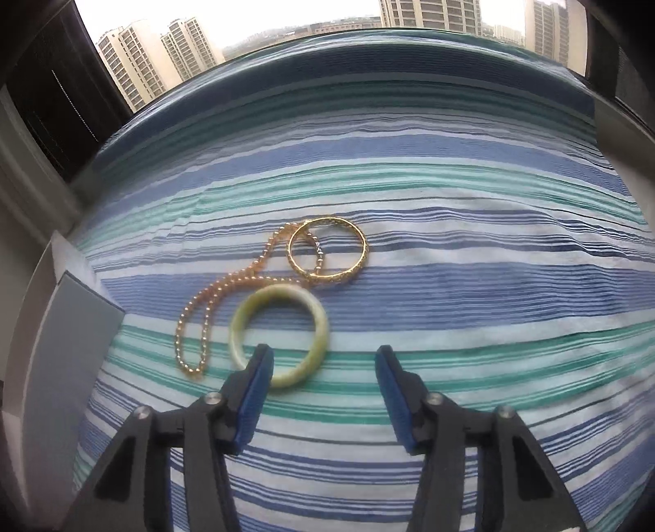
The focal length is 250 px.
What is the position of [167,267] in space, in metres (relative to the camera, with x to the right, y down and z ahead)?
(-0.199, -0.013, 0.268)

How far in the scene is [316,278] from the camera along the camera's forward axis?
0.671 feet

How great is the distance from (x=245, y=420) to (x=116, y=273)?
1.277 ft

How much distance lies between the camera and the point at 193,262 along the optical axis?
259 millimetres

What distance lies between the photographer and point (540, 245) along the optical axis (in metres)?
0.17

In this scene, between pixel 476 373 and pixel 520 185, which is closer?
pixel 476 373

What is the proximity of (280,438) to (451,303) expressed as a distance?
15.6 cm

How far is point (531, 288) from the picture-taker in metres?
0.15

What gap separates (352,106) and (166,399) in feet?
1.69

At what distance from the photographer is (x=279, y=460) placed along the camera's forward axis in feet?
0.45

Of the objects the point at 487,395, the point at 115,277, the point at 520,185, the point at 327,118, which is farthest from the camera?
the point at 327,118

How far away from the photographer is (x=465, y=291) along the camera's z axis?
0.17m

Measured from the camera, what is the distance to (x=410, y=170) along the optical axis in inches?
10.07

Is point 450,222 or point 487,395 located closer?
point 487,395

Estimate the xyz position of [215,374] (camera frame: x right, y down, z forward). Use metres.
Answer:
(-0.093, 0.079, 0.183)

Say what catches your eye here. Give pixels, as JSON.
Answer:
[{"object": "chain", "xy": [205, 303]}, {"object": "jade bangle", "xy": [319, 327]}]

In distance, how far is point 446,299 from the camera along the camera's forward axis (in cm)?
17.2

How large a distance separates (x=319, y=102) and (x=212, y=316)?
0.42 metres
